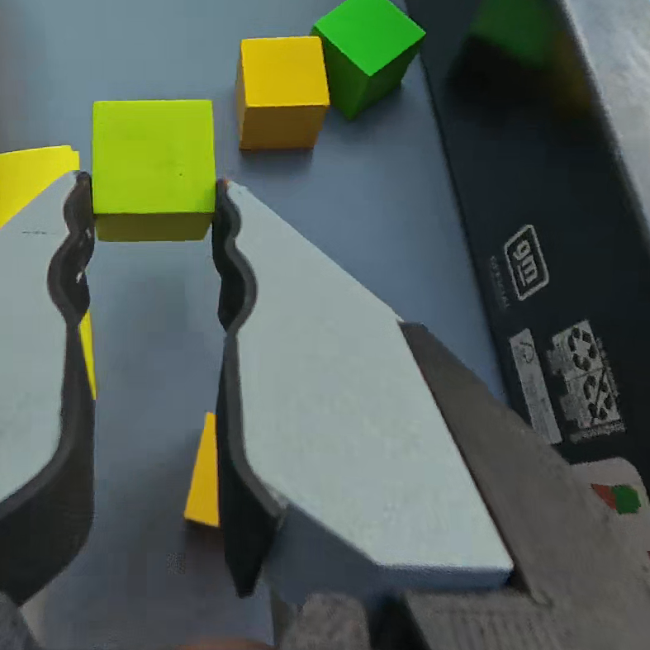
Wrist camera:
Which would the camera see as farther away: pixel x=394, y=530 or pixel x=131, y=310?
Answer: Pixel x=131, y=310.
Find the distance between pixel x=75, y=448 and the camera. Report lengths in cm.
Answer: 7.3 centimeters.
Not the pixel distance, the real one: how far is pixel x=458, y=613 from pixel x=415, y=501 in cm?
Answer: 1.2 centimeters.
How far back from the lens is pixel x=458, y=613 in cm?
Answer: 6.9 centimeters.
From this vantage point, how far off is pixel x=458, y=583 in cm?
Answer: 7.2 centimeters.
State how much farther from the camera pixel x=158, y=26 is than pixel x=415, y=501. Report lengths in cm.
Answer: 14.2 centimeters.
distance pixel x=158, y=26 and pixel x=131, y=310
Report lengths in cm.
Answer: 10.6 centimeters.
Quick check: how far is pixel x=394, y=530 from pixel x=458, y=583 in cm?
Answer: 0.7 centimeters.
